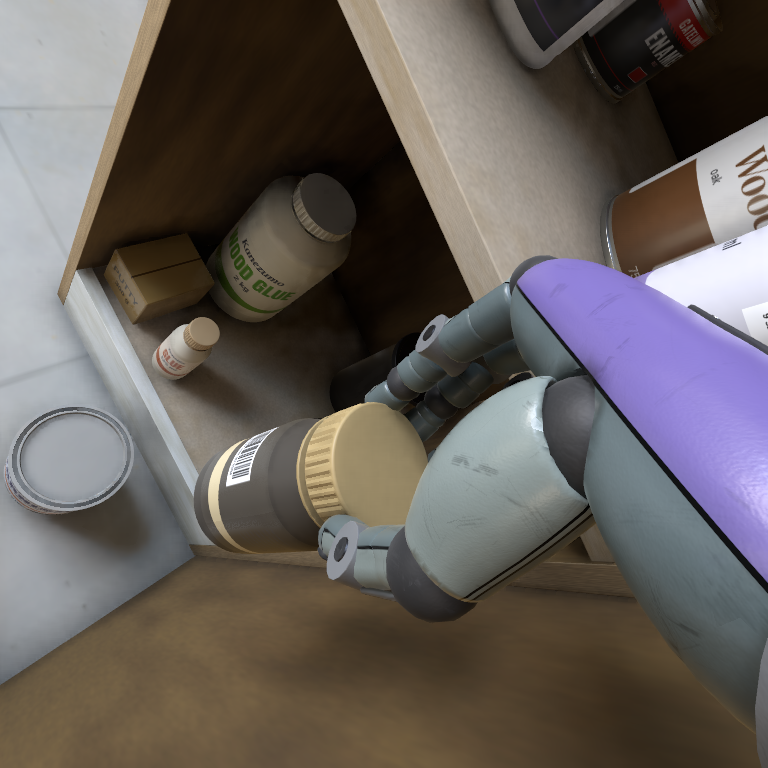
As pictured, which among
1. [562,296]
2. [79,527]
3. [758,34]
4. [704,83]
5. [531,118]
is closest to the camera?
[562,296]

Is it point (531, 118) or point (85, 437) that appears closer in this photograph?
point (531, 118)

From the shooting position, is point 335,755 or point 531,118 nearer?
point 335,755

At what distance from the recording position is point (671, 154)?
43.7cm

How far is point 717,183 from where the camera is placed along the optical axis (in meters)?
0.241

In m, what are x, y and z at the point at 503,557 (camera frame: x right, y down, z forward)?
(0.022, 0.031, 0.086)

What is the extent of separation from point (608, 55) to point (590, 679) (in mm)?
376

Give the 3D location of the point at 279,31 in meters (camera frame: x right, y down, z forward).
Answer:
(-0.075, -0.252, 0.342)

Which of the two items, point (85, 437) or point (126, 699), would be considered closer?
point (126, 699)

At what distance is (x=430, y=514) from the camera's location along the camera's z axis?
0.093m

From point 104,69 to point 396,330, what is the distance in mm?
627

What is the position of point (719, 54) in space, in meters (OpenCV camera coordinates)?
(0.282, -0.277, 0.401)

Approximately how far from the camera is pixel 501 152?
0.765 ft

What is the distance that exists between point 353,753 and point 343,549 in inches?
5.54

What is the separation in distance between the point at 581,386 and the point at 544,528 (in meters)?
0.025

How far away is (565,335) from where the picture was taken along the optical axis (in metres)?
0.091

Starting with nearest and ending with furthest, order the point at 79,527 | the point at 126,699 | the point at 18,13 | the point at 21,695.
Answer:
the point at 126,699, the point at 21,695, the point at 79,527, the point at 18,13

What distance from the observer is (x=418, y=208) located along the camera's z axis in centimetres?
65.2

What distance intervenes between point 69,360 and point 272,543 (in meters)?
0.592

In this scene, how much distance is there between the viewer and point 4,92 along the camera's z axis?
2.184 ft

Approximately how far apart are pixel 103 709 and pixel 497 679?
31.8 centimetres

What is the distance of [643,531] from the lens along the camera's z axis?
0.200 feet

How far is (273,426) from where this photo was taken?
67.7cm
